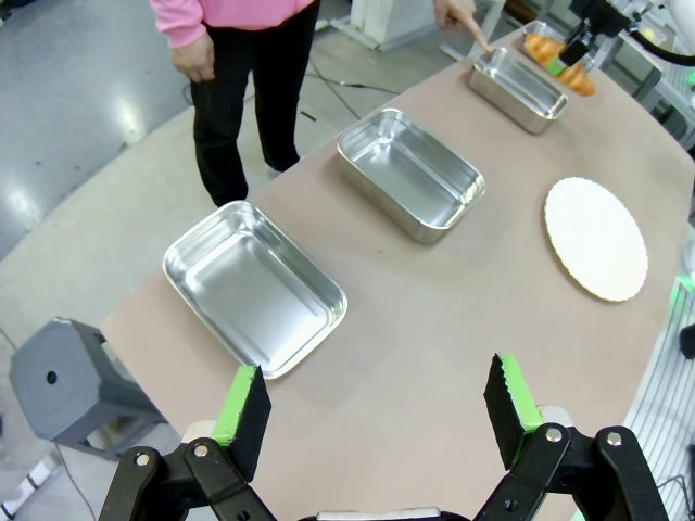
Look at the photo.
Question: Tell me the distance from the viewpoint to pixel x=431, y=341. Report lengths in m.
Answer: The estimated depth of pixel x=431, y=341 from the camera is 0.453 m.

Question: Pixel x=606, y=155 vs pixel x=352, y=107: is the first one farther from the camera?
Answer: no

Question: How far do you reckon pixel x=520, y=90 is from pixel x=392, y=395, in m?
Answer: distance from pixel x=520, y=90 to pixel x=392, y=395 is roughly 0.634 m

Question: the depth at pixel x=392, y=395, in m?
Answer: Relative to the camera, pixel x=392, y=395 sits at a depth of 0.420 m.

Question: Depth check: which is nearer the camera, pixel x=187, y=220 or pixel x=654, y=135?
Answer: Of the two, pixel x=187, y=220 and pixel x=654, y=135, the one nearest the camera is pixel x=654, y=135.

Question: Between pixel x=187, y=220 and pixel x=352, y=107, what's the distance, in m?
Answer: Taking depth into account, pixel x=187, y=220 and pixel x=352, y=107 are 0.946 m apart.

